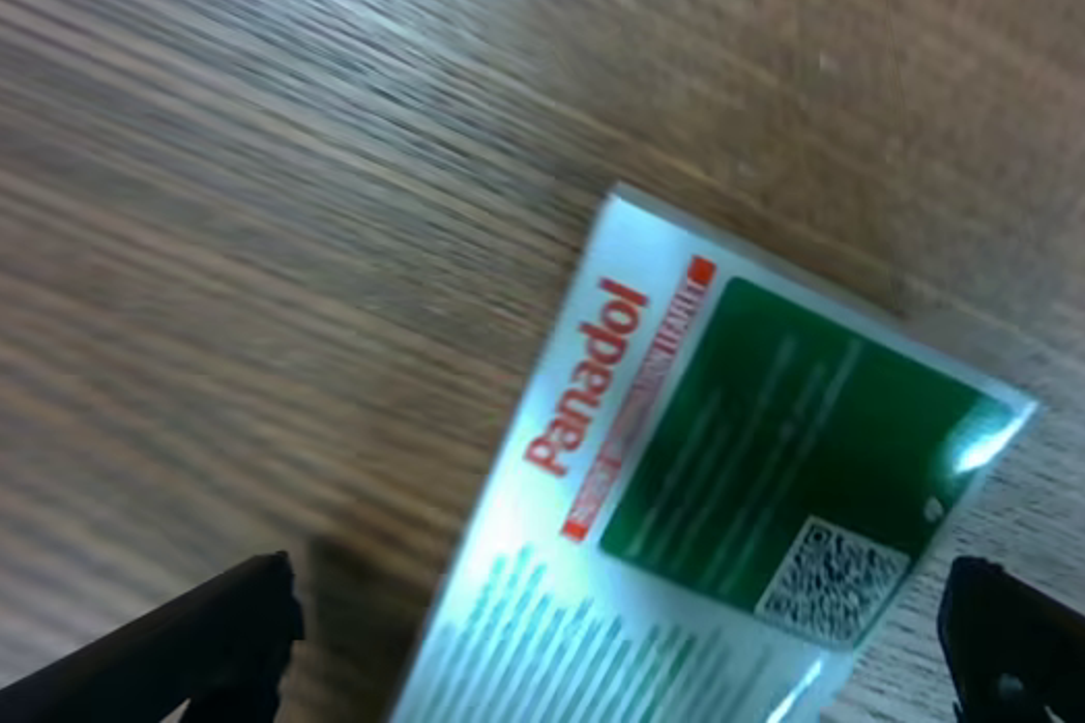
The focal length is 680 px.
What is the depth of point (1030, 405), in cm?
7.0
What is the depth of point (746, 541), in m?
0.074
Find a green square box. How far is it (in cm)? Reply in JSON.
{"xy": [816, 431], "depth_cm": 7.1}
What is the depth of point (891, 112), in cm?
8.8
